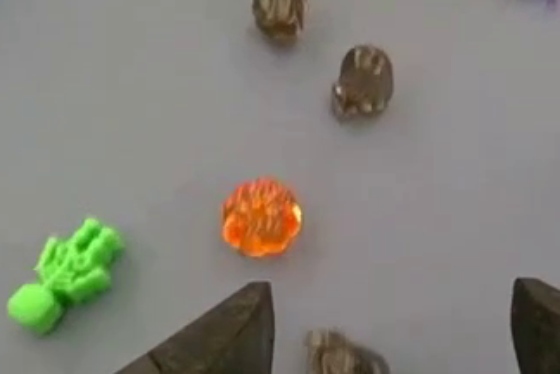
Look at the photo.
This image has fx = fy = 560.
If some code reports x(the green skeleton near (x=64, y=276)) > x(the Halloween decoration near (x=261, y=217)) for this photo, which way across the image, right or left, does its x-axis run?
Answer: Left
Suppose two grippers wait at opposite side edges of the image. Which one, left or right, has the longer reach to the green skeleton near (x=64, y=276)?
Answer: Right
